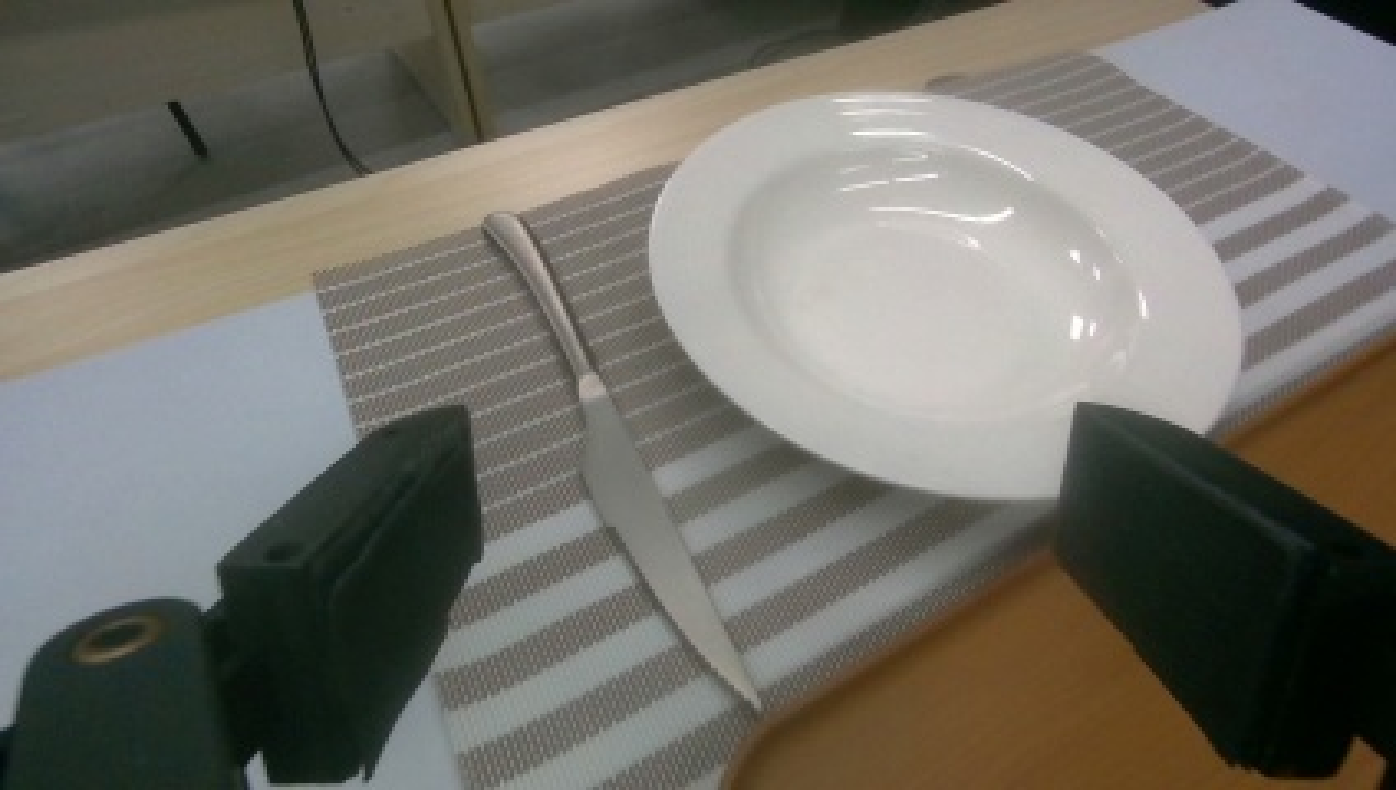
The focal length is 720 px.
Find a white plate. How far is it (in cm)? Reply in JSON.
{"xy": [933, 278], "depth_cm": 29.5}
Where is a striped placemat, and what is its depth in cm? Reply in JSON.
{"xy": [584, 702], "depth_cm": 19.6}
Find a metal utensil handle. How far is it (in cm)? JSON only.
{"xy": [505, 228], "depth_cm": 30.6}
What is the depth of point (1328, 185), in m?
0.35
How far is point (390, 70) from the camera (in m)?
1.53
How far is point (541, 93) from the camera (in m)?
1.50
